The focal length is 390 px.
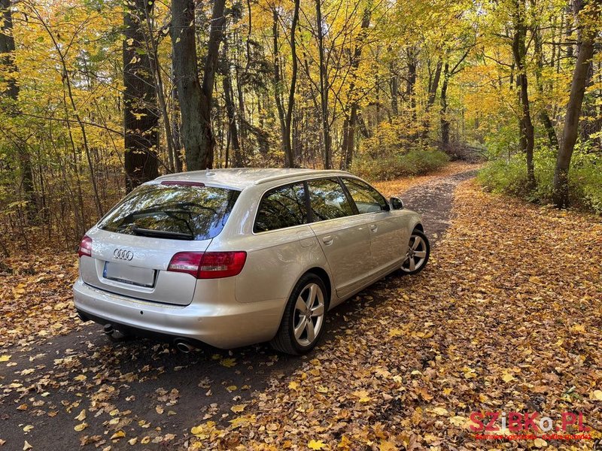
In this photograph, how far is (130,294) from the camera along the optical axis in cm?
313

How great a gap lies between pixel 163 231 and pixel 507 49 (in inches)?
610

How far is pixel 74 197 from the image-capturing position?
8539mm

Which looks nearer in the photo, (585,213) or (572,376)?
(572,376)

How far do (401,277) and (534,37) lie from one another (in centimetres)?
1153

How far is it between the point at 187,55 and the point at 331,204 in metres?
4.22

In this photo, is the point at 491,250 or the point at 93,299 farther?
the point at 491,250

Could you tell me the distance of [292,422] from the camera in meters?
2.81

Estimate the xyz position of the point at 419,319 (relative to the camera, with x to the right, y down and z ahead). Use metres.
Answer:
(1.39, 1.10, 4.54)

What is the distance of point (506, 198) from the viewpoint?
1324 centimetres

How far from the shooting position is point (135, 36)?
340 inches

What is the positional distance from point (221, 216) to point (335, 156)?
84.7ft

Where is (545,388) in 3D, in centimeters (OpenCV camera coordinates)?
(198, 132, 314)

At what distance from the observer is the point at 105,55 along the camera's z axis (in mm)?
9188

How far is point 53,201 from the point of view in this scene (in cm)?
884

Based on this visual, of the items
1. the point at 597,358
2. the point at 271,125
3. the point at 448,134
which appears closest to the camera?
the point at 597,358

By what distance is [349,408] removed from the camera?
294cm

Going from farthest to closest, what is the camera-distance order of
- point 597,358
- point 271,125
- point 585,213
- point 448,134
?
point 448,134, point 271,125, point 585,213, point 597,358

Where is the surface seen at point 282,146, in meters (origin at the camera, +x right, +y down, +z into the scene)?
(-0.88, -3.80, 18.50)

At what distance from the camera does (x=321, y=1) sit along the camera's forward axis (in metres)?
11.9

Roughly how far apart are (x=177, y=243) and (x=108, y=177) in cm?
982

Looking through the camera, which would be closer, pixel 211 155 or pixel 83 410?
pixel 83 410

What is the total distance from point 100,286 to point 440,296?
4.10 m
